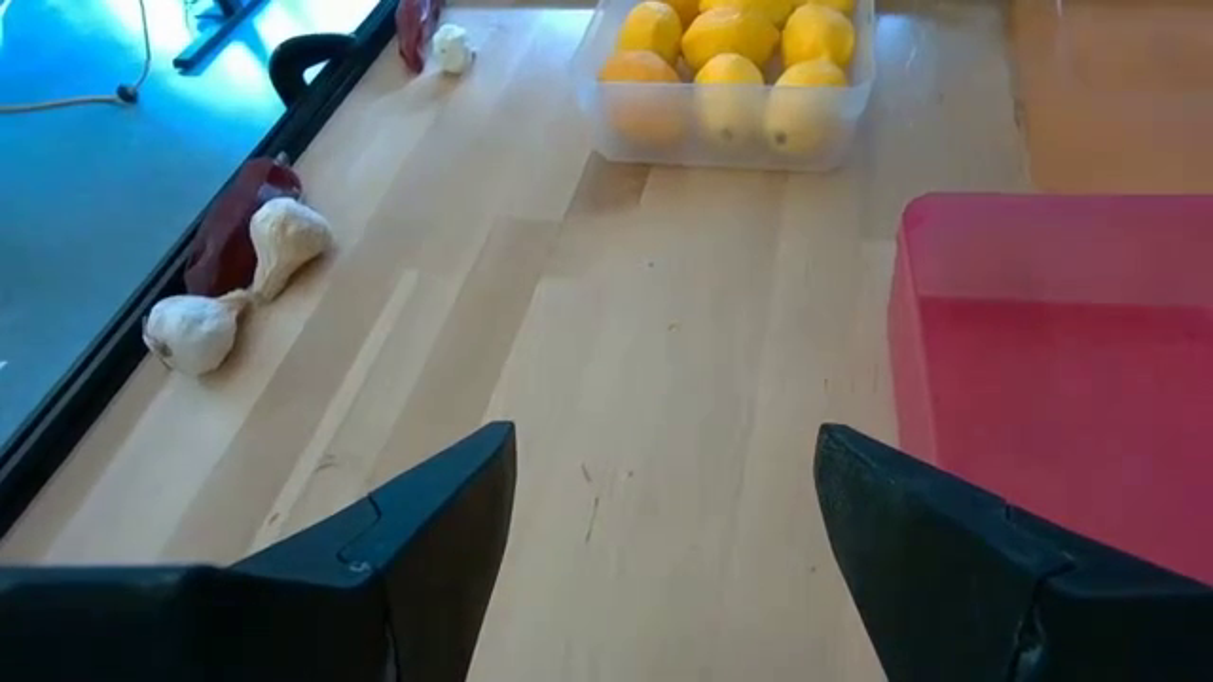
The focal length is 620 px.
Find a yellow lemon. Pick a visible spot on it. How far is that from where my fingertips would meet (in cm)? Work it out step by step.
Where the fingertips would meet: at (668, 454), depth ≈ 11.0 cm
Yellow lemon: at (819, 31), depth ≈ 41.5 cm
Forward = object depth − fingertip depth = 41.5 − 11.0 = 30.5 cm
Right of the fingertips ≈ 13.1 cm
Down from the fingertips ≈ -23.4 cm
Distance = √(forward² + right² + down²) = √(30.5² + 13.1² + (-23.4)²) = 40.6 cm
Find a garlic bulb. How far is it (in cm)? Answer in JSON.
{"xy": [289, 228], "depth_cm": 38.9}
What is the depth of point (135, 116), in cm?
227.9
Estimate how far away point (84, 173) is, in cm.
211.3
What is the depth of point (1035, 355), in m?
0.309
